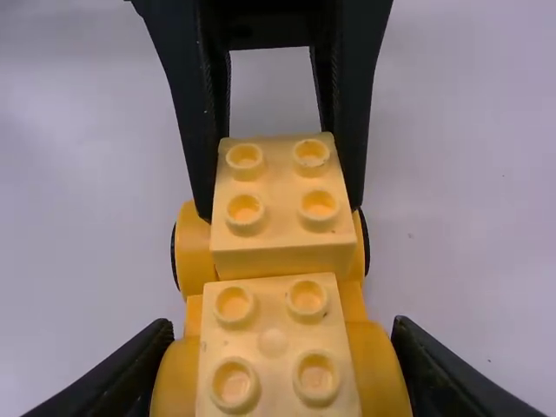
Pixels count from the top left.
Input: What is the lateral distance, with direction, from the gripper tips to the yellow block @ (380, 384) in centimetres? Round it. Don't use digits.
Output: two centimetres to the right
